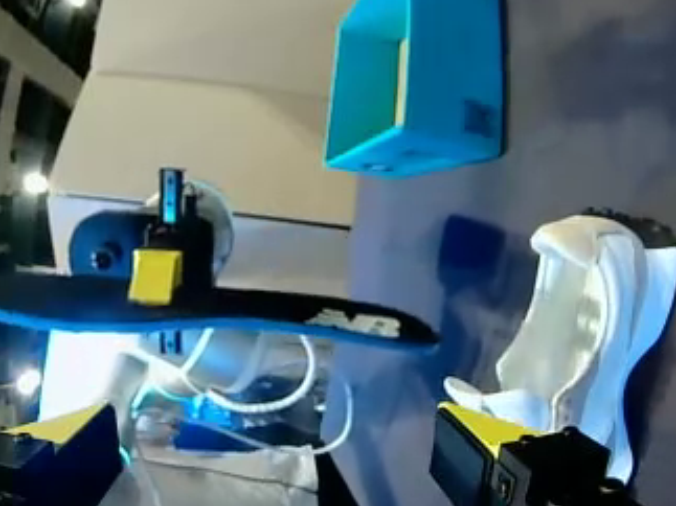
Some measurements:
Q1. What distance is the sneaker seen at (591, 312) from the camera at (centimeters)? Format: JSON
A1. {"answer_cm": 32}

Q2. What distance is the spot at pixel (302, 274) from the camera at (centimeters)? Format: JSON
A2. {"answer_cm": 213}

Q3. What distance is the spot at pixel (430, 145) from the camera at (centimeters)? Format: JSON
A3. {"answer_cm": 52}

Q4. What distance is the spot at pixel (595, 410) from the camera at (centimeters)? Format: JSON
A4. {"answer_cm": 25}

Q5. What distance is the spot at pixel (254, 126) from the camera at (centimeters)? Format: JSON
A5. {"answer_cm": 205}

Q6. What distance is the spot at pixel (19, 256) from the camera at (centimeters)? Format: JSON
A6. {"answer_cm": 502}

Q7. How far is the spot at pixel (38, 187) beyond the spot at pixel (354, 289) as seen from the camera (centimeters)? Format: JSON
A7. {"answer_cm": 380}

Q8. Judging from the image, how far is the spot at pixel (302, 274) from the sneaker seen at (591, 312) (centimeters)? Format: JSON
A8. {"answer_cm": 185}

